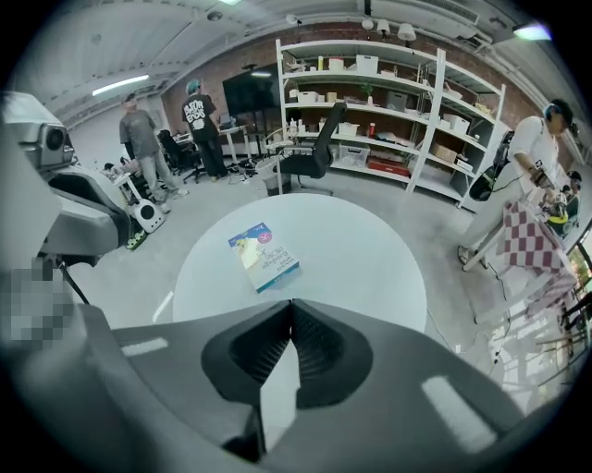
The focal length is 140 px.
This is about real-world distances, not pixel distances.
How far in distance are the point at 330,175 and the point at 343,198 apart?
66.3 cm

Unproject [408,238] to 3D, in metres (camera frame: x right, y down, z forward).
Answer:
(1.124, 0.063, 1.156)

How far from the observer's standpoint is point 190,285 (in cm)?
23.5

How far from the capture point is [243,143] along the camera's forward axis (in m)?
2.942

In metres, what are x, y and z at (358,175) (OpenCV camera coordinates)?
(1.037, -0.917, 2.062)

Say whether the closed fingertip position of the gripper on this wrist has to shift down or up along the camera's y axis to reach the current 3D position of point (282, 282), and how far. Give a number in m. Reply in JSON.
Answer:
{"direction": "down", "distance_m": 0.035}

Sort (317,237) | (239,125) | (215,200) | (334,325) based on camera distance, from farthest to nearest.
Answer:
(239,125) → (215,200) → (317,237) → (334,325)

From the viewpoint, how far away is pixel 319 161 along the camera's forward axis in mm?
1102

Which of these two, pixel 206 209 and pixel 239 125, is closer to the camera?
pixel 206 209

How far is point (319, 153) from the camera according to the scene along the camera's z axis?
3.547 feet

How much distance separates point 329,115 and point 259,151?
240.8 cm

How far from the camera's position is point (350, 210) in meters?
0.366

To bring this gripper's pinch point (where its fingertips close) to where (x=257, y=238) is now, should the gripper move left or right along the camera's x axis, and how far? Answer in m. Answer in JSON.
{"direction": "left", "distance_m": 0.070}

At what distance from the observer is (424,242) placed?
1104 mm

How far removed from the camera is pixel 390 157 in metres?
2.036

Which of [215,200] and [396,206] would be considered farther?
[215,200]

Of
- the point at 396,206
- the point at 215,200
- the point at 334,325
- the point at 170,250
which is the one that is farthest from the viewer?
the point at 215,200

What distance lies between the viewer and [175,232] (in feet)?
4.643

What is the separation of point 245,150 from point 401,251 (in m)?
3.774

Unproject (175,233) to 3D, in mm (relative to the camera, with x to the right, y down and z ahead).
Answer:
(-1453, 11, 1403)

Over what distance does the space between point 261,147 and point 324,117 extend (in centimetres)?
153.3

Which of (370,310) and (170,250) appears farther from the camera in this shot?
(170,250)

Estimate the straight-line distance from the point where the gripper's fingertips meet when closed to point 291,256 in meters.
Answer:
0.144

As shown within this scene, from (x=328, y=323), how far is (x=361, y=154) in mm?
2335

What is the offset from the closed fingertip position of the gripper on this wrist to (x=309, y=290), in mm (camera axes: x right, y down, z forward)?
(32, 45, 119)

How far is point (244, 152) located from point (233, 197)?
2019mm

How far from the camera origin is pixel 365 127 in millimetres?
1865
